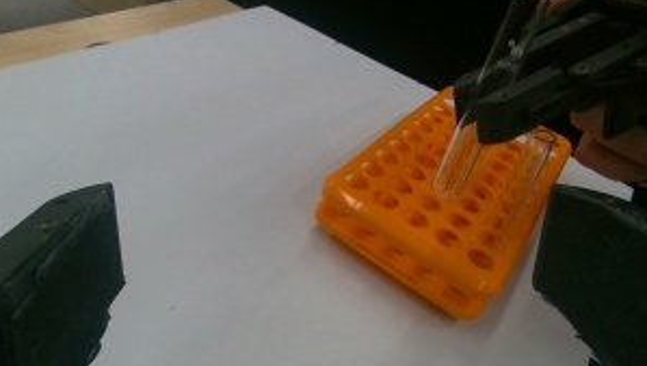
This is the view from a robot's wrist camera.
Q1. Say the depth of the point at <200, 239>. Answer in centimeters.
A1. 30.0 cm

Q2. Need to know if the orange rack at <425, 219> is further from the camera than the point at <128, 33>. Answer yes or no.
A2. No

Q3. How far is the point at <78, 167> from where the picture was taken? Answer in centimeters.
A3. 32.0 cm

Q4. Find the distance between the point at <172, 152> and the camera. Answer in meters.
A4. 0.362 m

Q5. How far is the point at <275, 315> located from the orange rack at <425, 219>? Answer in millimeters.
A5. 112 mm

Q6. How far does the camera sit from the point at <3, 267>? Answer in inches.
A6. 2.4 in

